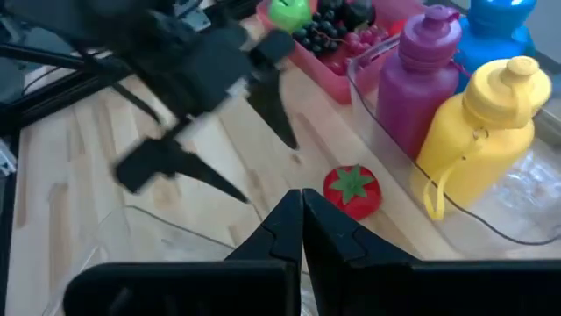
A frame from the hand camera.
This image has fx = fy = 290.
What is the distance between pixel 23,232 and pixel 123,82, measured point to point?
[A] 57.3 in
[B] 5.8 in
[C] 12.5 in
[D] 26.8 in

C

Check whether the distance from the camera to pixel 23,232 exceeds 41 in.
[A] No
[B] Yes

A

What distance is pixel 184,225 from the camera at?
[A] 15.5 in
[B] 9.7 in
[C] 24.8 in
[D] 39.9 in

A

What distance separates pixel 123,82 from the camera?
[A] 43.1 in
[B] 12.4 in
[C] 23.1 in

C

Give the depth of pixel 439,22 relative to the camera.
[A] 8.8 in
[B] 5.2 in

A

From this vantage point, how far off is pixel 148,170?
[A] 8.2 in
[B] 39.4 in
[C] 18.0 in

A

